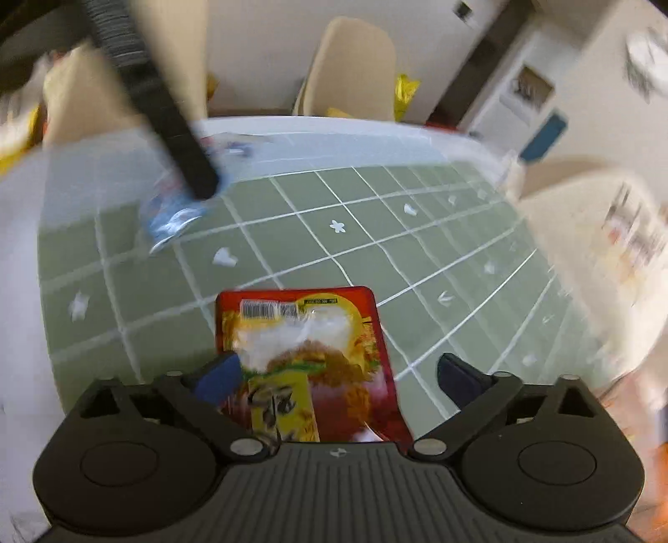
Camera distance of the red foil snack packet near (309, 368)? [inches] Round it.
5 inches.
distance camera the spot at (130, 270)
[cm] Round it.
15 centimeters.
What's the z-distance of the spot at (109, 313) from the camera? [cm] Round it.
13 centimeters.
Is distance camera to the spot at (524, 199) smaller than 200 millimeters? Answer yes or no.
No.
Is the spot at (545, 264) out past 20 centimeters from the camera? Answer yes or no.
Yes.
